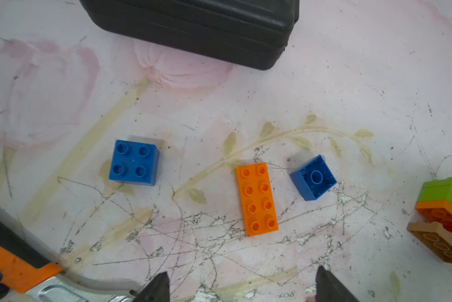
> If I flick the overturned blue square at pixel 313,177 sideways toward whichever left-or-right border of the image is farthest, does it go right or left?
left
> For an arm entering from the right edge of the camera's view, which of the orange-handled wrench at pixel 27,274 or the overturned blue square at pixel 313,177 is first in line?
the overturned blue square
